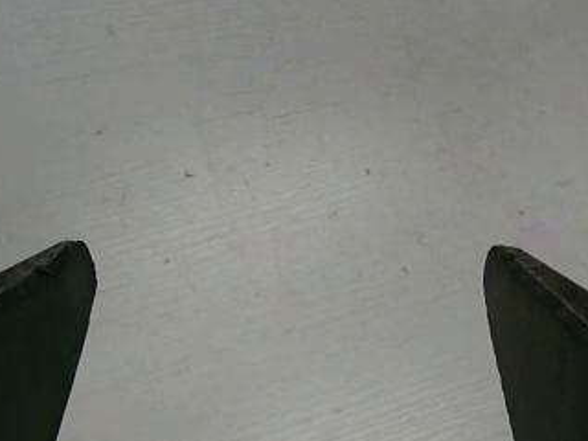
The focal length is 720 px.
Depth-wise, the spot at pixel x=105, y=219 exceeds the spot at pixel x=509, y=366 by 0.209 metres.
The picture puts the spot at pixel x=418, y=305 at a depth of 0.381 metres.
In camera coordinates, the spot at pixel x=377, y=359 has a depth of 0.370 metres.
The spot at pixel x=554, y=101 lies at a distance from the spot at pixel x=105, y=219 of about 0.267 metres.
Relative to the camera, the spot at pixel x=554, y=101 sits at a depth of 0.425 metres.
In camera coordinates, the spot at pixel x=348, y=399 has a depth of 0.363 metres.
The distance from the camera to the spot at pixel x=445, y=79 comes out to 0.405 metres.
